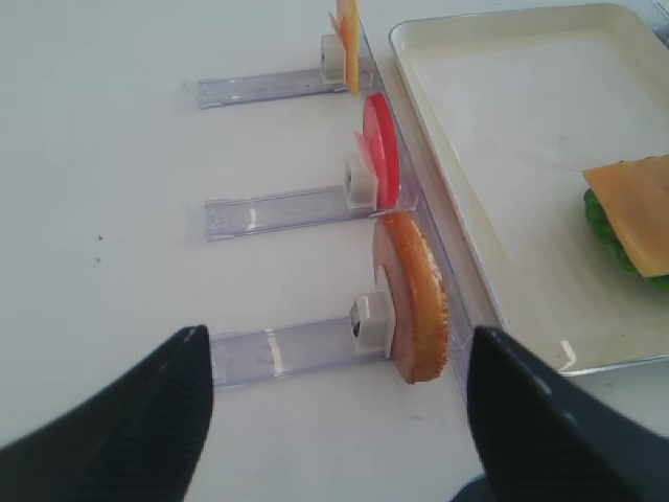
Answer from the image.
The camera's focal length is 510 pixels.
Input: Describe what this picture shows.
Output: Pieces that look like sandwich ingredients stand upright in a clear rack on a white surface, beside a pale tray holding a tan slice on something green, with two dark gripper fingers at the bottom.
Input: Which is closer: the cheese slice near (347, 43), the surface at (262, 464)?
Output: the surface at (262, 464)
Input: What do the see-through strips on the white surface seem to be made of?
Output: Clear plastic
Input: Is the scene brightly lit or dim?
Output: Brightly lit
